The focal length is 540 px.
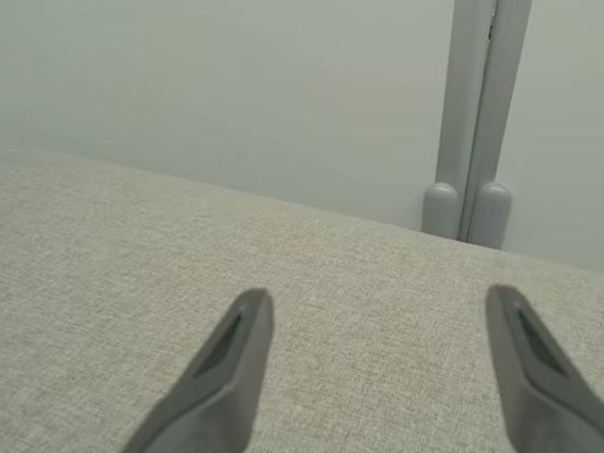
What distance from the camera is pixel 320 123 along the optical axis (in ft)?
2.044

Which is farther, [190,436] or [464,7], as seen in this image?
[464,7]

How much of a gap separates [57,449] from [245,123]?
51.4cm

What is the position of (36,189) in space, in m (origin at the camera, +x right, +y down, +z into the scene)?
(-0.168, -0.023, 0.364)

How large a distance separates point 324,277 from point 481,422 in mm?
110

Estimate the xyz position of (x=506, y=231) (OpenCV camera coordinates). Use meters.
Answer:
(0.240, 0.005, 0.613)

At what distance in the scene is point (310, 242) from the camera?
12.08 inches

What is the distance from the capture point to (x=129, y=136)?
75.3 centimetres

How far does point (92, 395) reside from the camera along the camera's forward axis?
0.212m

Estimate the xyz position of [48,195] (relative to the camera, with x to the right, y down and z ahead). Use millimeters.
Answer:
(-157, -19, 355)

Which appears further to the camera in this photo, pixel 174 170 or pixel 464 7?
pixel 174 170

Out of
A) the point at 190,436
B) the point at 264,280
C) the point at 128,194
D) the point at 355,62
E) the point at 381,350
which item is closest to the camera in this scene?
the point at 190,436

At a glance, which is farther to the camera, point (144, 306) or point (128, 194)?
point (128, 194)

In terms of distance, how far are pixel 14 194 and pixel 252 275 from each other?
17.9cm

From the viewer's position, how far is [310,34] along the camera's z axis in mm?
573

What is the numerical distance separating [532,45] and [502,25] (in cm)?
3.4

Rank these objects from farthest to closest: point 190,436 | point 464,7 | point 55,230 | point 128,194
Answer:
1. point 464,7
2. point 128,194
3. point 55,230
4. point 190,436

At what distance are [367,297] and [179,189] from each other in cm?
17.3

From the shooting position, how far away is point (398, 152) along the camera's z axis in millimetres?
600

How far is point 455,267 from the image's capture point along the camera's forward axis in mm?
290

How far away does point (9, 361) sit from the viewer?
0.229 m

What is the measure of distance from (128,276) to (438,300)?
0.506 ft

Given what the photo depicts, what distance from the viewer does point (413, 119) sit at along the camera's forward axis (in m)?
0.574
